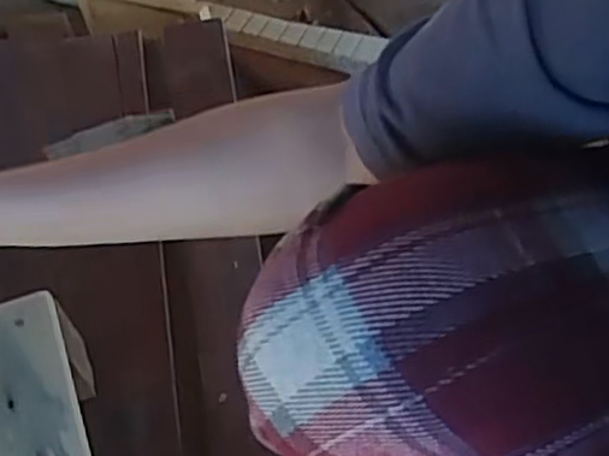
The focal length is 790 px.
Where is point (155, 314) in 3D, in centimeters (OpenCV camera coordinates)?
(-10.5, 6.2, 56.8)

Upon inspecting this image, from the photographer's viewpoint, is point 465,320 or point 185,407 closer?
point 465,320

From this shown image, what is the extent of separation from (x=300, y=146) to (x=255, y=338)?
0.562 ft

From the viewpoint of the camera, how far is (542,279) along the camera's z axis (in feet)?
0.90

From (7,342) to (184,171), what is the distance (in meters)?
0.16

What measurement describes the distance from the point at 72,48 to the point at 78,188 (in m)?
0.30

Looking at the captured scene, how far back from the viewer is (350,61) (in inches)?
33.53

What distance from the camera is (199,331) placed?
567 mm

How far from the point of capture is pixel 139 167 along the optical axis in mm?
450

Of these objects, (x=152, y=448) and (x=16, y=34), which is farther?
(x=16, y=34)

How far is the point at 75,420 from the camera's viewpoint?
18.64 inches

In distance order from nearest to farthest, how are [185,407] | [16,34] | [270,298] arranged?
[270,298], [185,407], [16,34]

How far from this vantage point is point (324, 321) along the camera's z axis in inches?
10.37

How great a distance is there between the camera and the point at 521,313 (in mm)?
265

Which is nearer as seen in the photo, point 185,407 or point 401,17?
point 185,407

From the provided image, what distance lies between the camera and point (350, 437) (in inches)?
10.37

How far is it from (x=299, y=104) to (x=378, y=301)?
0.661 feet

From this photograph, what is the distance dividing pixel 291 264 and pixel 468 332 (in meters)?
0.07

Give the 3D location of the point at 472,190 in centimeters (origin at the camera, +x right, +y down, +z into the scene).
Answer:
(6.6, -1.5, 30.7)

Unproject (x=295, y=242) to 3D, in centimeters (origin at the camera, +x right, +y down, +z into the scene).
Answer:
(-0.3, 0.6, 30.3)

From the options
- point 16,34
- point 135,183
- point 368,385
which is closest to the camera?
point 368,385

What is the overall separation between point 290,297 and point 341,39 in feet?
2.09

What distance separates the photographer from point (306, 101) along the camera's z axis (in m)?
0.43
